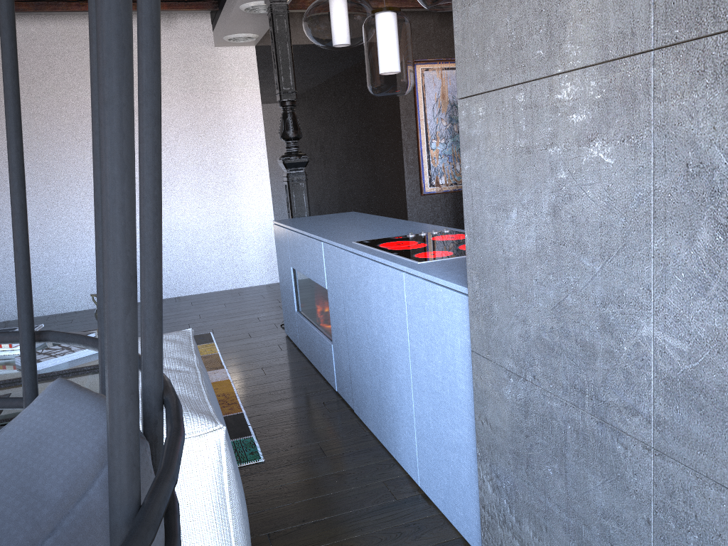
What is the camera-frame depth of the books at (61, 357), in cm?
299.7
